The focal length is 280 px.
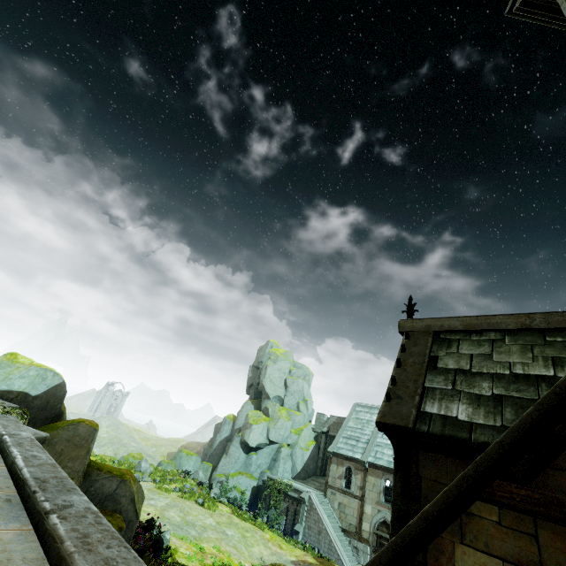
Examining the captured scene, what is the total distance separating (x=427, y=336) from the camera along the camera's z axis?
25.2 feet

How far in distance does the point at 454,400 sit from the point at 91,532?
20.7 ft

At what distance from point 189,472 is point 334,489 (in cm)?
1593

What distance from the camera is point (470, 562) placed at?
4.04 metres

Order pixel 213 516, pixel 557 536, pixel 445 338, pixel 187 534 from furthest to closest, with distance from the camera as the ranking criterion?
pixel 213 516
pixel 187 534
pixel 445 338
pixel 557 536

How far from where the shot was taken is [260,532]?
2306cm

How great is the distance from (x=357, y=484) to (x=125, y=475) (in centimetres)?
2282

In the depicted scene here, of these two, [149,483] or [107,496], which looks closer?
[107,496]

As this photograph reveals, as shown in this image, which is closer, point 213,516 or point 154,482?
point 213,516

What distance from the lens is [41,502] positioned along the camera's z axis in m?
3.48

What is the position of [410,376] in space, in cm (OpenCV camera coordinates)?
(307, 224, 679)

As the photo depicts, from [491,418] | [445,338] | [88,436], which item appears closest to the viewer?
[491,418]

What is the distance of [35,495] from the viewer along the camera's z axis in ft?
12.0

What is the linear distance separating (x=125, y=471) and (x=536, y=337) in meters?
16.4

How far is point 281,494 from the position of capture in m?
28.5

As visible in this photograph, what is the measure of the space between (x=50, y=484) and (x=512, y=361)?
28.3 ft

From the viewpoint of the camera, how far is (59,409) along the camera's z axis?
12.9 metres

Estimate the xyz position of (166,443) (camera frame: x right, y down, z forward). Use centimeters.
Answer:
(-2800, 3864, 6812)

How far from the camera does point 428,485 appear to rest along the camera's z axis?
5379 millimetres

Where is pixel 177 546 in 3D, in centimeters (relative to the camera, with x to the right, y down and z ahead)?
(-581, 1451, 1555)

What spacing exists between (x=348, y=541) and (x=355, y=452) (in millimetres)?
6949

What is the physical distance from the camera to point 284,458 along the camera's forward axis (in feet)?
108

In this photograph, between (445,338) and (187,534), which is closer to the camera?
(445,338)
